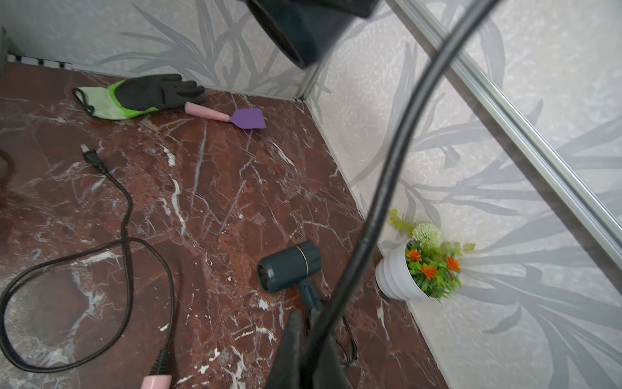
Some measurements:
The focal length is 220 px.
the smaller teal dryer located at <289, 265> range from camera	407 millimeters
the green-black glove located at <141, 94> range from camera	475 millimeters
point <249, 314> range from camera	393 millimeters
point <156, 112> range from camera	496 millimeters
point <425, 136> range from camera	530 millimeters
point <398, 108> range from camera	572 millimeters
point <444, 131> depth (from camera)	498 millimeters
